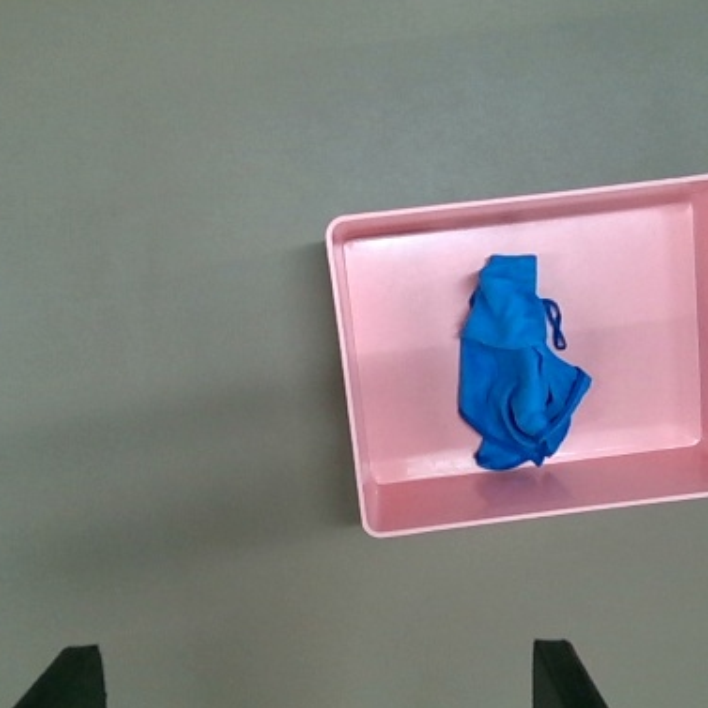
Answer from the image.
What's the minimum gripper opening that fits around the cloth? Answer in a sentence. It measures about 9.3 cm.
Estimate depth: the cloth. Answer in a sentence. It's about 58.8 cm away.
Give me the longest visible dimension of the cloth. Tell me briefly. Roughly 17.3 cm.
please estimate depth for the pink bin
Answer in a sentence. I'd estimate 62.3 cm.
